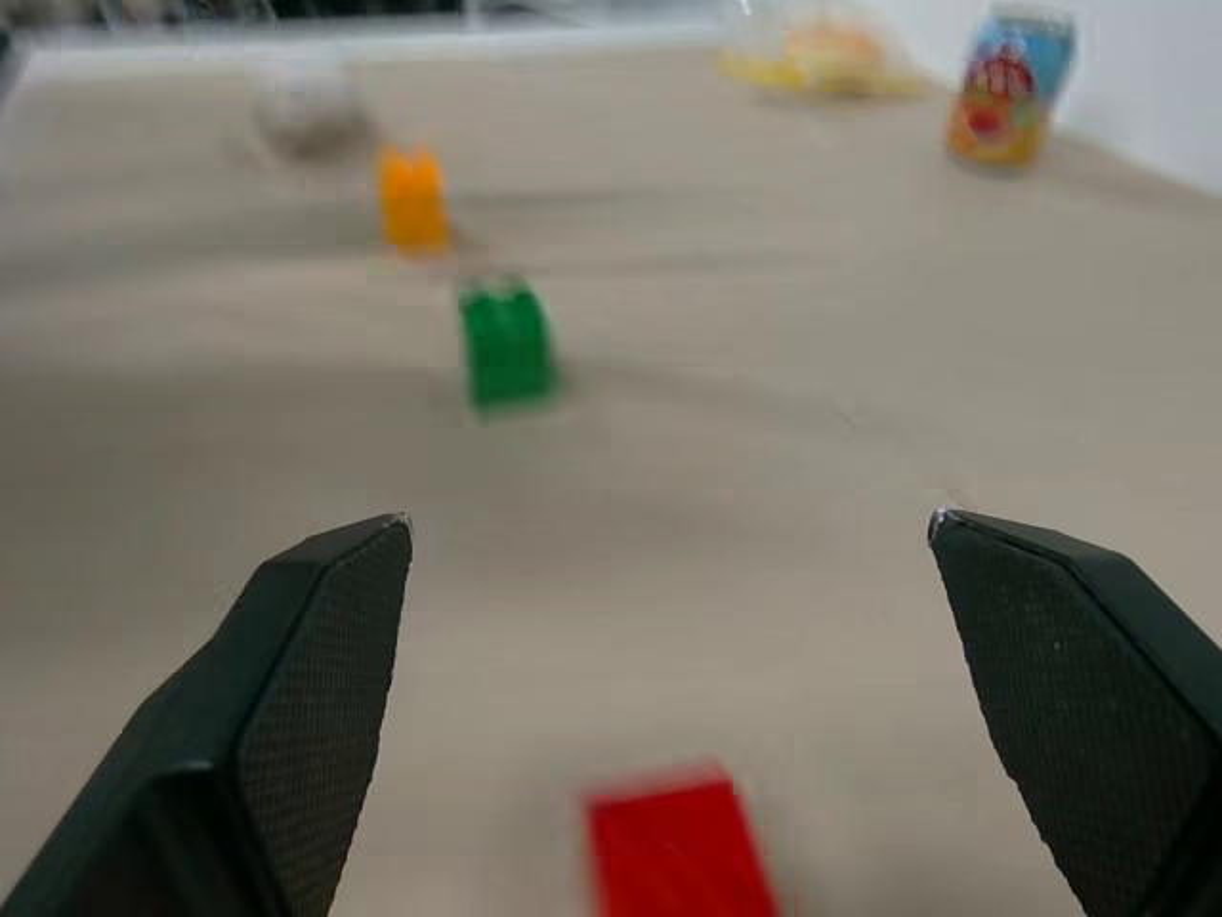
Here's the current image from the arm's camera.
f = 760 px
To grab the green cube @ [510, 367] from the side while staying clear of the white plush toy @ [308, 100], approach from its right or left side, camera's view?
Right
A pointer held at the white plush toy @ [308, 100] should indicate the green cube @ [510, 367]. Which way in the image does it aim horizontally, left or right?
Right
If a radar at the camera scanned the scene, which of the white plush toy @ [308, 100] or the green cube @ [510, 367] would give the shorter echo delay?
The green cube
